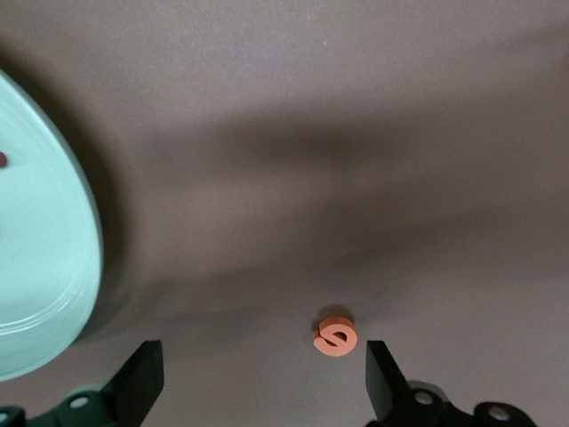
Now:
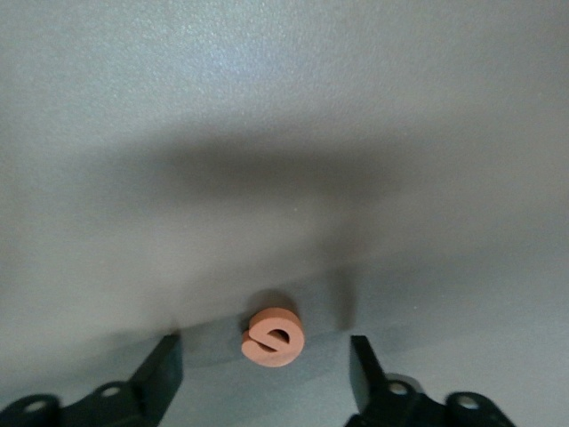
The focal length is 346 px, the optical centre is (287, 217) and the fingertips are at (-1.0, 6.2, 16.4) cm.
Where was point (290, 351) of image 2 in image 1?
[346, 347]
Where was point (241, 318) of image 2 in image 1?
[314, 321]
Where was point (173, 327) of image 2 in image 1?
[267, 323]
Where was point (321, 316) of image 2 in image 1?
[369, 324]
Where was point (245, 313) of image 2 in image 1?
[317, 318]
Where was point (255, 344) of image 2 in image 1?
[323, 340]
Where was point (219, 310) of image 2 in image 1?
[298, 315]
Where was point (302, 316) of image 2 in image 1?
[356, 323]
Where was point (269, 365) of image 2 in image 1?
[331, 354]
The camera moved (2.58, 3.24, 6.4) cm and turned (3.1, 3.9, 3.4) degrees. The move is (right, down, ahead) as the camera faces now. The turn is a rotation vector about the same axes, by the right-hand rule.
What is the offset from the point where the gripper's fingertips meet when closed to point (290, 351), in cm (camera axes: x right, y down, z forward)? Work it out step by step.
Match in image 1: (346, 347)
Lens distortion: small
With the camera's turn undone = (346, 347) rotated by (-3.1, -3.9, -3.4) degrees = (331, 364)
Parallax in x = 331 − 290 = 41 px
Pixels from centre = 331 − 287 = 44 px
Depth = (focal length × move right − pixels from centre × move ahead) ÷ parallax = (346 × 2.58 − 44 × 6.4) ÷ 41 = (892.68 − 281.6) ÷ 41 = 611.08 ÷ 41 = 14.9 cm
Right of the camera = (x − centre x) × depth ÷ focal length = (290 − 287) × 14.9 ÷ 346 = 0.1 cm
Down from the camera = (y − centre y) × depth ÷ focal length = (351 − 217) × 14.9 ÷ 346 = 5.8 cm
Offset = (right, down, depth) − fingertips = (0.1, 5.8, 14.9) − (-1.0, 6.2, 16.4) = (1.1, -0.4, -1.5) cm
Would closing now pinch that exact spot? yes
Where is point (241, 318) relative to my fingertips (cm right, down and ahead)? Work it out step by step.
Match in image 1: (314, 321)
Lens distortion: small
With the camera's turn undone = (314, 321) rotated by (-3.1, -3.9, -3.4) degrees = (297, 340)
Parallax in x = 297 − 241 = 56 px
Pixels from centre = 297 − 287 = 10 px
Depth = (focal length × move right − pixels from centre × move ahead) ÷ parallax = (346 × 2.58 − 10 × 6.4) ÷ 56 = (892.68 − 64) ÷ 56 = 828.68 ÷ 56 = 14.8 cm
Right of the camera = (x − centre x) × depth ÷ focal length = (241 − 287) × 14.8 ÷ 346 = -2.0 cm
Down from the camera = (y − centre y) × depth ÷ focal length = (318 − 217) × 14.8 ÷ 346 = 4.3 cm
Offset = (right, down, depth) − fingertips = (-2.0, 4.3, 14.8) − (-1.0, 6.2, 16.4) = (-1.0, -1.9, -1.6) cm
Would closing now pinch that exact spot? no
